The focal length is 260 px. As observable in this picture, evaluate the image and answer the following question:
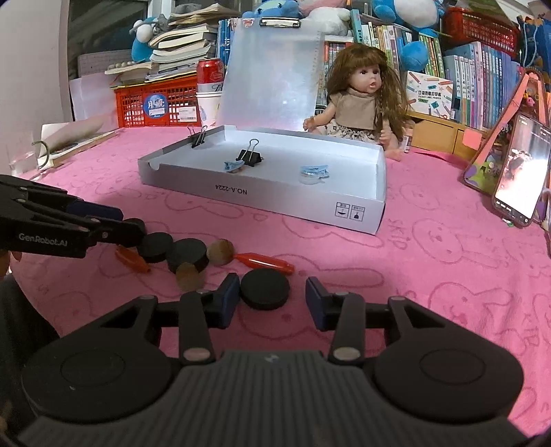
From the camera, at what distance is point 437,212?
0.274 meters

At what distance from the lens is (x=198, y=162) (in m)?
0.373

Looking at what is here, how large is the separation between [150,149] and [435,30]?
768 millimetres

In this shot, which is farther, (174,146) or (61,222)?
(174,146)

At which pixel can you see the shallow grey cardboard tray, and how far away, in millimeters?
[262, 199], 254 millimeters

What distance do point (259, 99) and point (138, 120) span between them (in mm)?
441

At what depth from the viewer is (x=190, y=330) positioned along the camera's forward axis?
67 millimetres

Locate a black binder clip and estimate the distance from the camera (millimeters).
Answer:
(249,157), 365 millimeters

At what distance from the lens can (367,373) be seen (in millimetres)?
50

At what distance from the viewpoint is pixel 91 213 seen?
0.602ft

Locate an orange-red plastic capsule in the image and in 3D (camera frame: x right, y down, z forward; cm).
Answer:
[267,261], at (-0.4, 3.1, 18.5)

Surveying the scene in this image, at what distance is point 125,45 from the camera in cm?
65.2

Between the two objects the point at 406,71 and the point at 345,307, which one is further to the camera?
the point at 406,71

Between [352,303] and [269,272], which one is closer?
[352,303]

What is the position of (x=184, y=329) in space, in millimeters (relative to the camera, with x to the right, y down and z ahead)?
(-26, 32, 67)

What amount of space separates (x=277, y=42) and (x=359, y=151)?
349 millimetres

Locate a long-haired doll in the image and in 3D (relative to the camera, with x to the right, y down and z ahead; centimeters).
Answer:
(360, 107), at (17.6, -22.6, 46.0)

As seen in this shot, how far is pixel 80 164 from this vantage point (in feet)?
1.360

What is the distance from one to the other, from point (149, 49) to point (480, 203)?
0.921m

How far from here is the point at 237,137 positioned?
0.472m

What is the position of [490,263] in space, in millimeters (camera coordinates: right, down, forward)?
(223, 45, 189)
